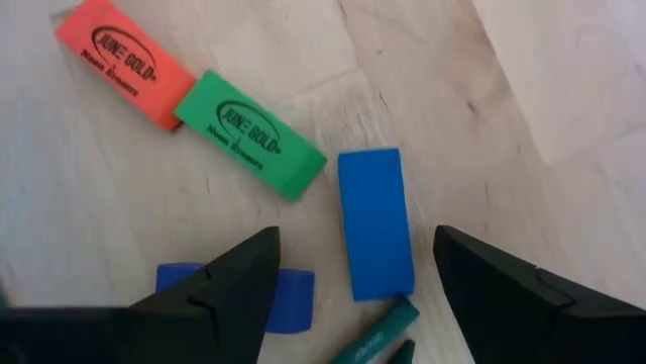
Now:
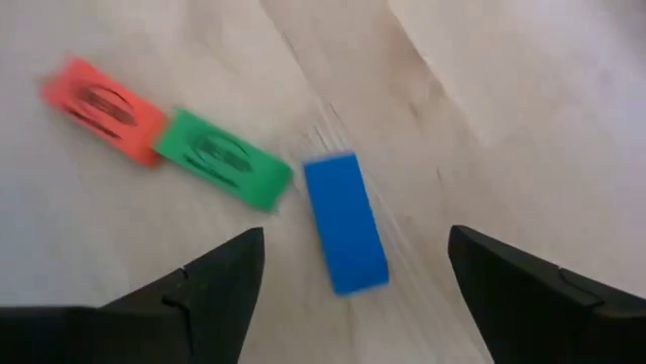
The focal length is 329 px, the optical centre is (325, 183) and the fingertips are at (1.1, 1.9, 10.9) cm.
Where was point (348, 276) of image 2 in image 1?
[369, 283]
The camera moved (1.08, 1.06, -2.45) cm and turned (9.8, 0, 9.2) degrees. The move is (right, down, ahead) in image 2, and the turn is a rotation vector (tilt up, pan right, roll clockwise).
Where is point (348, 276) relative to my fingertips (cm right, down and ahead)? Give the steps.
In image 1: (369, 283)
Lens distortion: small
With the camera's turn undone = (369, 283) rotated by (-9.8, 0, -9.2) degrees = (393, 339)
Disparity in y = 339 − 276 = 63 px
Pixels from centre = 339 − 183 = 156 px
Depth = (focal length × move down − pixels from centre × move ahead) / disparity = (329 × 1.06 − 156 × (-2.45)) / 63 = (348.74 − (-382.2)) / 63 = 730.94 / 63 = 11.6 cm
Right of the camera = (x − centre x) × depth / focal length = (348 − 325) × 11.6 / 329 = 0.8 cm
Down from the camera = (y − centre y) × depth / focal length = (276 − 183) × 11.6 / 329 = 3.3 cm
From the fingertips = (right, down, depth) − fingertips = (0.8, 3.3, 11.6) − (1.1, 1.9, 10.9) = (-0.3, 1.4, 0.7) cm
Between the fingers? maybe
